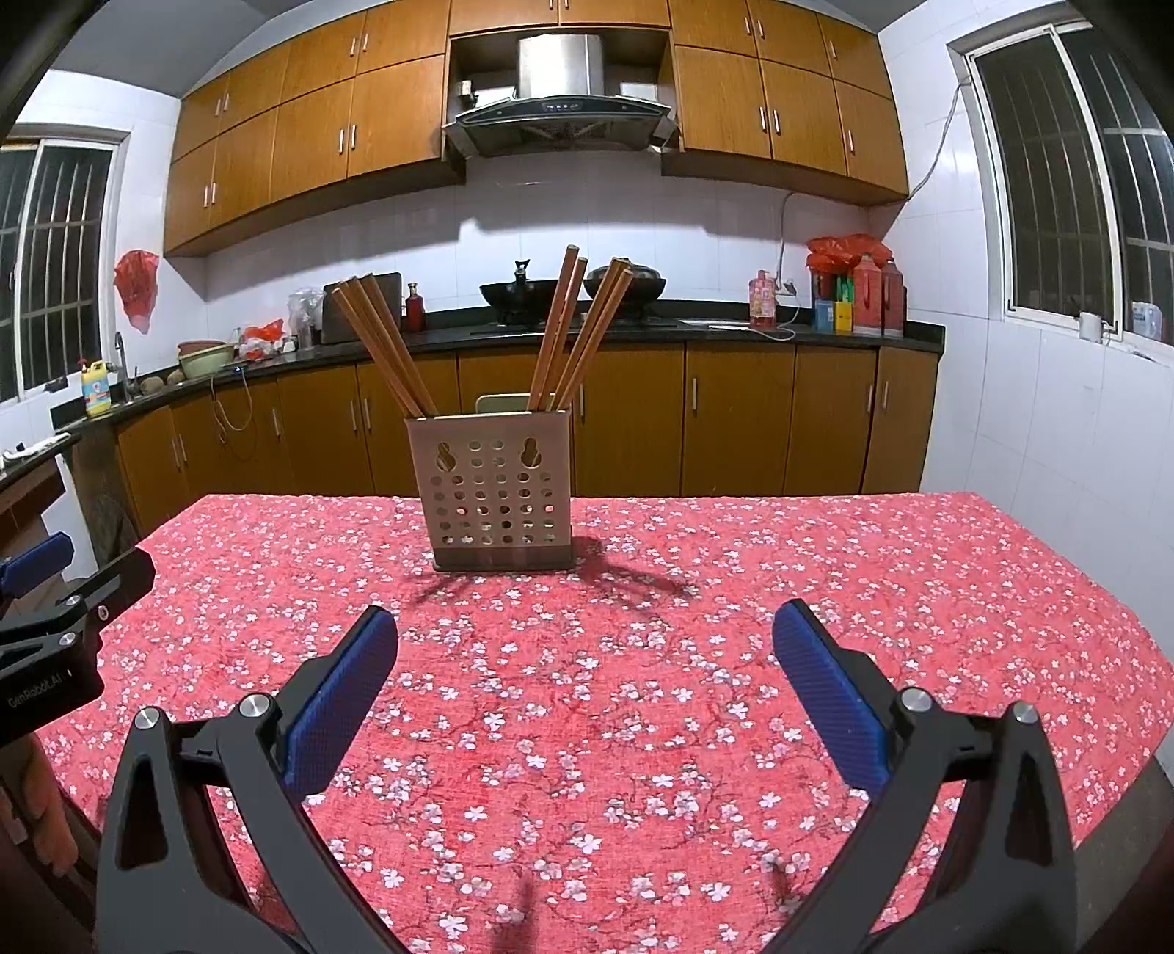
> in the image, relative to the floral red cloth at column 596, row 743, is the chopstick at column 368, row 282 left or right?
Left
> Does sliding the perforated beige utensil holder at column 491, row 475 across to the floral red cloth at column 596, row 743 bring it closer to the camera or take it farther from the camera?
Closer
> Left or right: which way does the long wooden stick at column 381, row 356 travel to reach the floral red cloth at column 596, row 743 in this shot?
Right
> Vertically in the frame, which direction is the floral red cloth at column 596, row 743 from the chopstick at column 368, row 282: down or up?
Down
